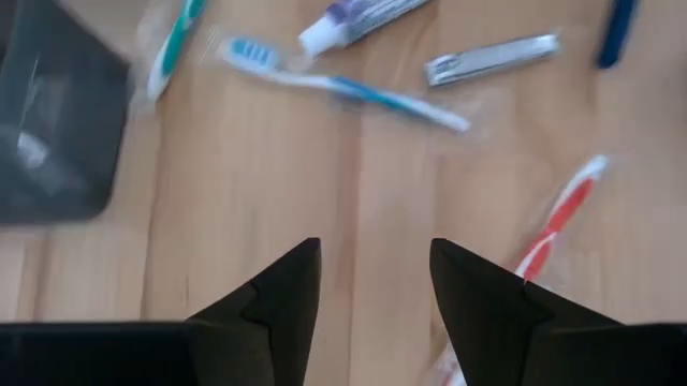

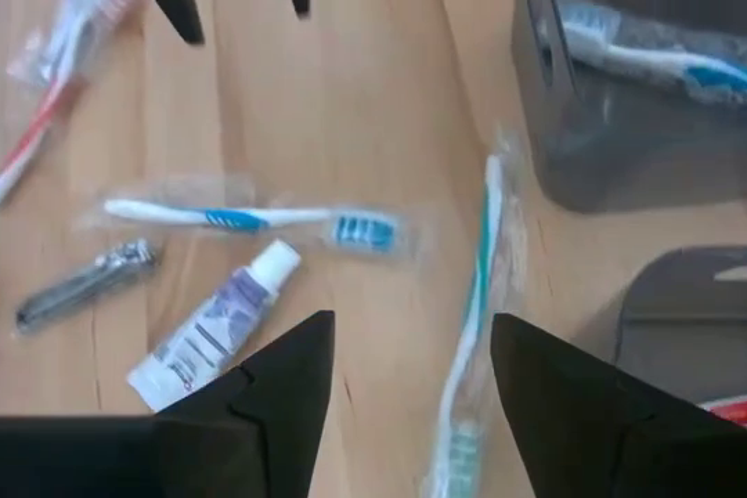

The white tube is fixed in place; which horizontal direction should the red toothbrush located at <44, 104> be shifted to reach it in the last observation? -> Right
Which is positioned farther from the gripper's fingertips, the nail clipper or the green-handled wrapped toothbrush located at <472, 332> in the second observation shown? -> The nail clipper
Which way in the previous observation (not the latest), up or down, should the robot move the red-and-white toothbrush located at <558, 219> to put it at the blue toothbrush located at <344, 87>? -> Up
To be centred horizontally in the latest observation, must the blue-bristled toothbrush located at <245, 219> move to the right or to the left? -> Right
